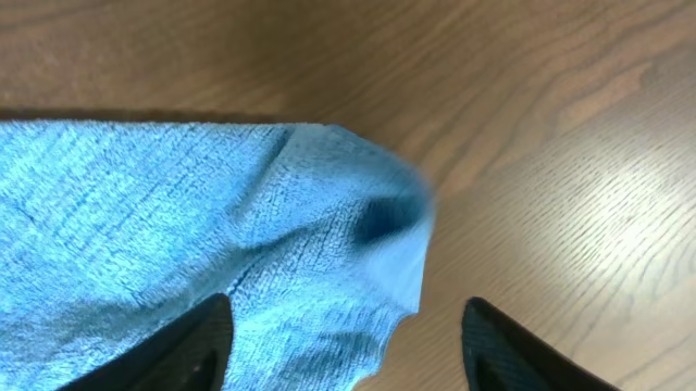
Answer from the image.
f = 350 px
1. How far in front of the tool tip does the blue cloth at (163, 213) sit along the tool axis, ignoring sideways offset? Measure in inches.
3.7 inches
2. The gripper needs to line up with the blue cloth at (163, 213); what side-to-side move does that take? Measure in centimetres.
left 9.8 centimetres
